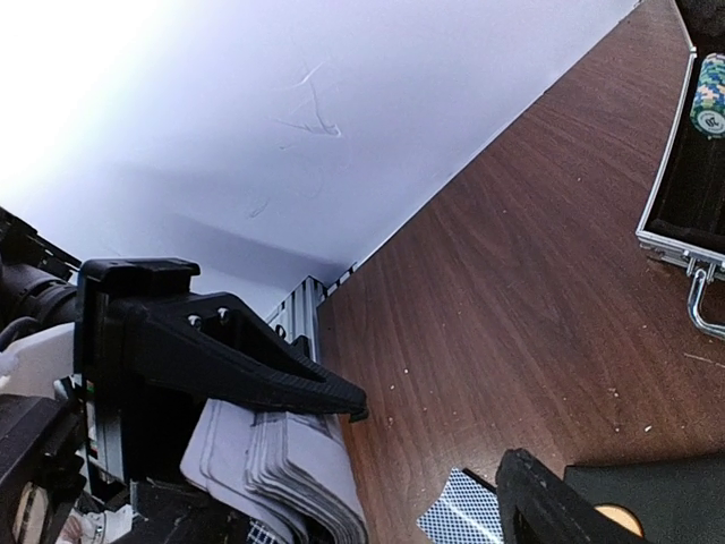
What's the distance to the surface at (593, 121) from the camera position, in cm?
around 33.3 cm
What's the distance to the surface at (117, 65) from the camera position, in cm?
around 37.2 cm
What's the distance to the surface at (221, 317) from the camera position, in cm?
around 13.8 cm
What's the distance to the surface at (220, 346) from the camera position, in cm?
around 11.4 cm
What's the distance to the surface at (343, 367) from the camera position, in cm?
around 45.3 cm
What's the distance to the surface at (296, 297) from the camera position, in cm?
around 63.3 cm
